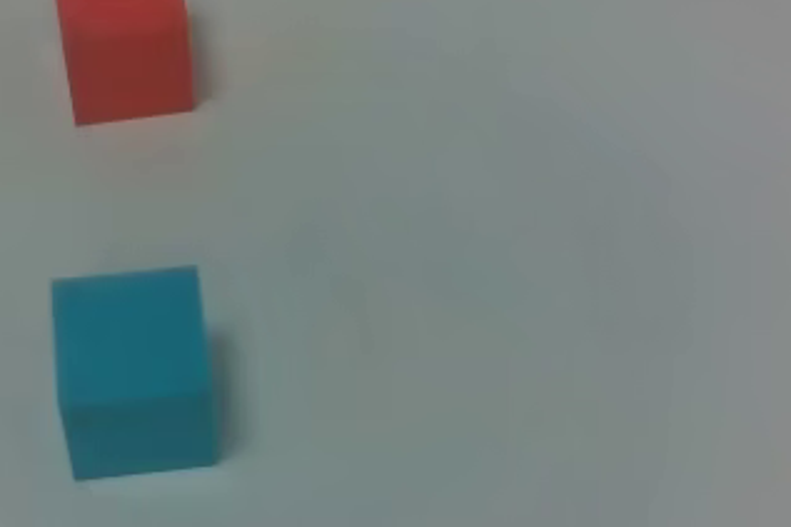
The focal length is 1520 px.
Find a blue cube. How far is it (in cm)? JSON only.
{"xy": [135, 370], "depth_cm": 39.7}
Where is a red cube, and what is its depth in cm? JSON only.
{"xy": [121, 31], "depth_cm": 48.2}
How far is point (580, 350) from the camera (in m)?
0.46
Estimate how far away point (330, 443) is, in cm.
43.9
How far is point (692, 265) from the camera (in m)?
0.48
